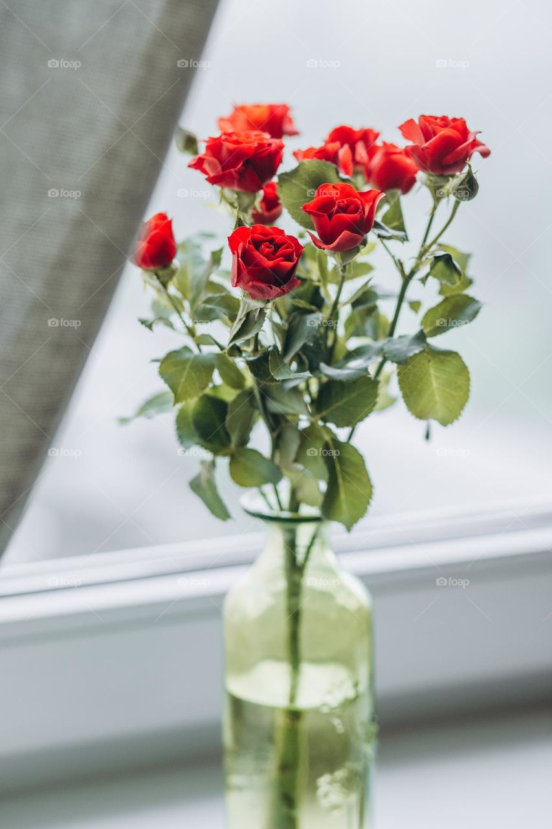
**Question:** Longest visible extent of the vase mouth at (x=275, y=513)?
(1) 2.8 cm
(2) 1.3 cm
(3) 1.9 cm
(4) 4.2 cm
**Answer:** 4

**Question:** depth of the vase mouth at (x=275, y=513)
(1) 110.8 cm
(2) 29.8 cm
(3) 57.4 cm
**Answer:** 3

**Question:** distance camera the red rose at (x=442, y=144)
(1) 50.9 cm
(2) 99.9 cm
**Answer:** 1

**Question:** How long do you think the red rose at (x=442, y=144) is?
(1) 4.0 cm
(2) 7.8 cm
(3) 2.0 cm
(4) 1.0 cm
**Answer:** 1

**Question:** What would a ruler say the green leaf at (x=345, y=483) is, lengthwise?
(1) 8.1 cm
(2) 4.7 cm
**Answer:** 2

